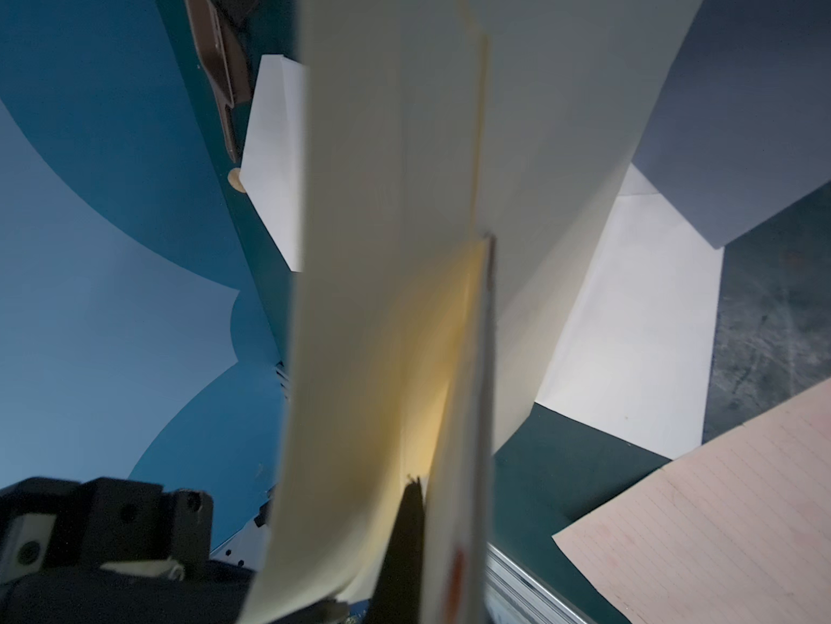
**Give me the longest visible dimension of the paper @ (630, 366). Use a full sentence.**
The actual length of the paper @ (630, 366) is close to 113 millimeters.

**At what distance from the camera does the paper @ (630, 366) appear? Use a full sentence.**
As far as I can tell, the paper @ (630, 366) is 186 millimeters from the camera.

